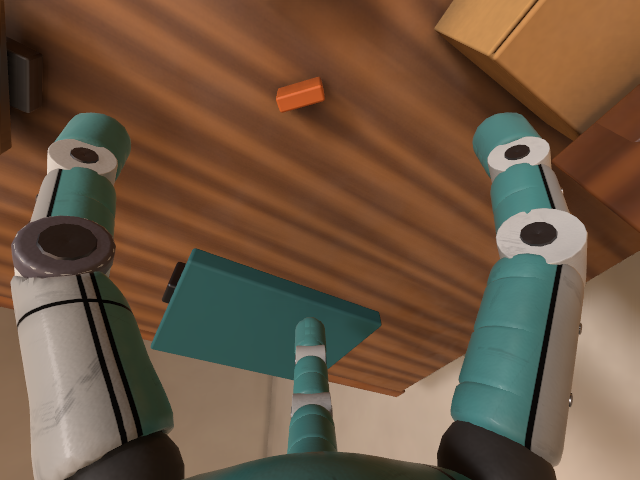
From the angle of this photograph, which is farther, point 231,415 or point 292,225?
point 231,415

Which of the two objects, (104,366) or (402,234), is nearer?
(104,366)

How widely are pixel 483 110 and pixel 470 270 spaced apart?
0.698ft

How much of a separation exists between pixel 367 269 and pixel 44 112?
1.155 ft

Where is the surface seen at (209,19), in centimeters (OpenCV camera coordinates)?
(-7.8, -15.6, 22.0)

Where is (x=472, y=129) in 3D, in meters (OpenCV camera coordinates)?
(0.138, -0.100, 0.280)

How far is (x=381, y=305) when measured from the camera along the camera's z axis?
45.0 centimetres

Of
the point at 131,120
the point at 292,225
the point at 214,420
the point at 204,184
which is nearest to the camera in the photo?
the point at 131,120

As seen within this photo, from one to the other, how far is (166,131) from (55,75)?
0.273 feet

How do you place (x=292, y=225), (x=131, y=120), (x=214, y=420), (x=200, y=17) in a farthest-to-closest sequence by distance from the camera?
(x=214, y=420)
(x=292, y=225)
(x=131, y=120)
(x=200, y=17)

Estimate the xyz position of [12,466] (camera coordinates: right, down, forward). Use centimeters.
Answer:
(-106.3, 78.3, 107.3)

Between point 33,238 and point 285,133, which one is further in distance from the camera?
point 285,133

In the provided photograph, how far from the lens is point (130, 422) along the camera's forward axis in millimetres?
44

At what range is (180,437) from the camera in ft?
4.509

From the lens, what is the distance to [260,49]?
23.3 centimetres

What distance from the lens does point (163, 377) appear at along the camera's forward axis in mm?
1498

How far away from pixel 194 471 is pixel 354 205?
153.2 cm

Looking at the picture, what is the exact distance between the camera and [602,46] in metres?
0.157

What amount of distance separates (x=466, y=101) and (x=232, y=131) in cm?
20.3

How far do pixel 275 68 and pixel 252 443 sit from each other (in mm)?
1715

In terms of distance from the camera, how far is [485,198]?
33.1cm

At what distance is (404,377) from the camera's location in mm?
608

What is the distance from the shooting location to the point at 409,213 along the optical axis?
1.118 ft
